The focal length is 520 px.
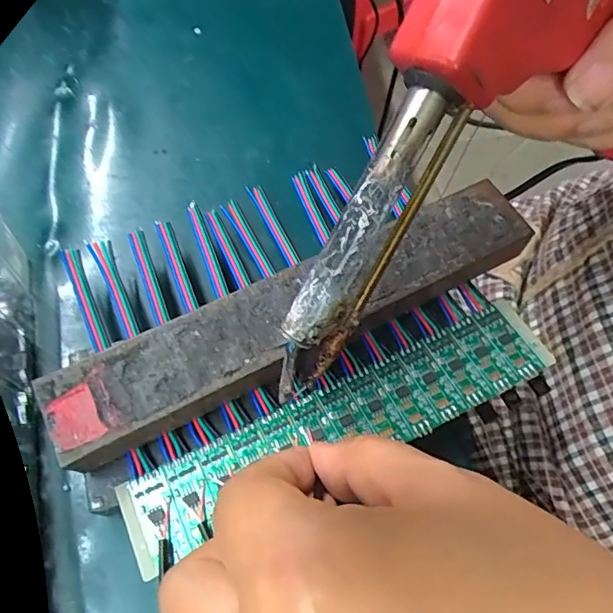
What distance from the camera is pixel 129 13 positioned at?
30.0cm

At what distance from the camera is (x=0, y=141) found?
25.6cm

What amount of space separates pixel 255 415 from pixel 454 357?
8.0cm

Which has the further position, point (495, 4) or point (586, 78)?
point (586, 78)

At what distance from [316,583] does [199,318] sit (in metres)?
0.112

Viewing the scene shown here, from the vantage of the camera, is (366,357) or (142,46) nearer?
(366,357)

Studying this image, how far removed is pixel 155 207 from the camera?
24.7 centimetres

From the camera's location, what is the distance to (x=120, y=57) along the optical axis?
28.7cm

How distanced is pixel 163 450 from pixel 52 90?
201mm

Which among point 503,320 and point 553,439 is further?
point 553,439

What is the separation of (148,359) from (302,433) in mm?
60

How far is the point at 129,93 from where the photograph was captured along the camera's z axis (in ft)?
0.892

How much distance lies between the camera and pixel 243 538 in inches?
4.29

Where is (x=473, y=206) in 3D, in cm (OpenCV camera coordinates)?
(6.8, -4.1, 21.2)

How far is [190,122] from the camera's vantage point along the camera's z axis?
26.7 cm

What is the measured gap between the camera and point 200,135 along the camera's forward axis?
0.264 m

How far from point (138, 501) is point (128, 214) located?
131 mm

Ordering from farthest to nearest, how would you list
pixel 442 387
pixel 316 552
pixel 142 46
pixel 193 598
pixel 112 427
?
pixel 142 46 > pixel 442 387 > pixel 112 427 > pixel 193 598 > pixel 316 552

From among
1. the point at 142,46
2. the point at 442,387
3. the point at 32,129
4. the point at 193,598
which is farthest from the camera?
the point at 142,46

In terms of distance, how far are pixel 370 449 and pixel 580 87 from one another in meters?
0.133

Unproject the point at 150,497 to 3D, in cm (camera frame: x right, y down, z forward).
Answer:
(-5.3, 6.5, 17.6)

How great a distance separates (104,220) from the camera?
9.49 inches

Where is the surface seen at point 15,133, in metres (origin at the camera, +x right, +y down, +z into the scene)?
(-0.144, -0.086, 0.258)
